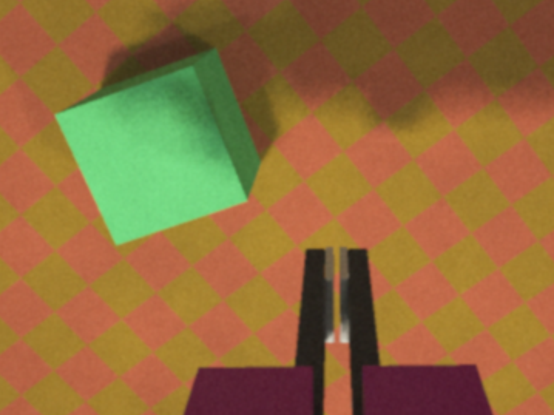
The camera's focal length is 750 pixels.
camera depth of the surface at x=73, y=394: 24 centimeters
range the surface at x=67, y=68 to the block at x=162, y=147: 5 centimeters
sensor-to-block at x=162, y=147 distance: 18 centimeters
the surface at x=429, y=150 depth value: 21 centimeters
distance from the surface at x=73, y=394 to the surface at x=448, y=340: 12 centimeters
